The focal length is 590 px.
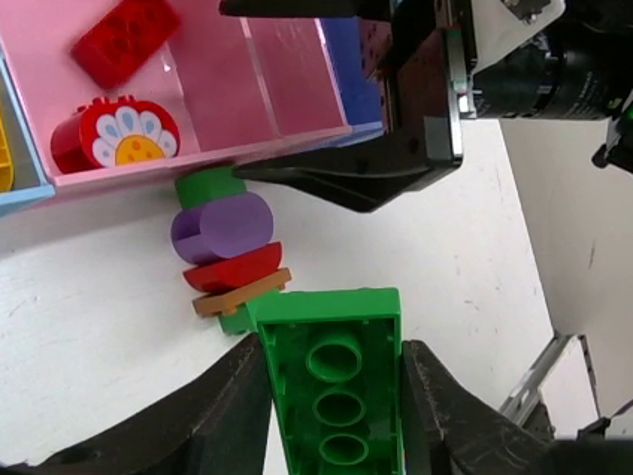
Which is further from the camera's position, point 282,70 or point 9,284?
point 282,70

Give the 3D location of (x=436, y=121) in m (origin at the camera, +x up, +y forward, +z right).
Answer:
(0.048, 0.245, 0.050)

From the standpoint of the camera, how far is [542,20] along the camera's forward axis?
22.1cm

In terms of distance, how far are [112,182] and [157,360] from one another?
116 millimetres

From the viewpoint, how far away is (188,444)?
8.1cm

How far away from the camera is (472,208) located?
721 mm

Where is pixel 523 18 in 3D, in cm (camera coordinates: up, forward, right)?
(8.2, 22.1, 7.8)

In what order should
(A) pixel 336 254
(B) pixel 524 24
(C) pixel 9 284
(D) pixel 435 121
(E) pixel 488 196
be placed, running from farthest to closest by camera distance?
(E) pixel 488 196
(A) pixel 336 254
(C) pixel 9 284
(D) pixel 435 121
(B) pixel 524 24

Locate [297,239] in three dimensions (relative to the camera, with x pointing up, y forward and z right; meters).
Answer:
(-0.002, 0.476, -0.014)

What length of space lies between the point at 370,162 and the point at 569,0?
0.391ft

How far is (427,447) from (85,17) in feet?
1.185

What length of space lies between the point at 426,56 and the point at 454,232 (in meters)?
0.431

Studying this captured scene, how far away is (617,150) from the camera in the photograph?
29.9cm

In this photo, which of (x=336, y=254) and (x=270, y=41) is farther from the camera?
(x=336, y=254)

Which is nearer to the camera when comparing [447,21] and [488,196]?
[447,21]

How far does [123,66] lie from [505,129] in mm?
702

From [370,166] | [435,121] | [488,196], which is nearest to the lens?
[435,121]

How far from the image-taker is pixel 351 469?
15.5 centimetres

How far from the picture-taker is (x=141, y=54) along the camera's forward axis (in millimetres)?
368

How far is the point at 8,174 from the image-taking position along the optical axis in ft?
0.869

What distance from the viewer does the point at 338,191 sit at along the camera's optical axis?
1.052ft

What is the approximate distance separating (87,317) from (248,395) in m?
0.250

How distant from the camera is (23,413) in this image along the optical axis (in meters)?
0.300
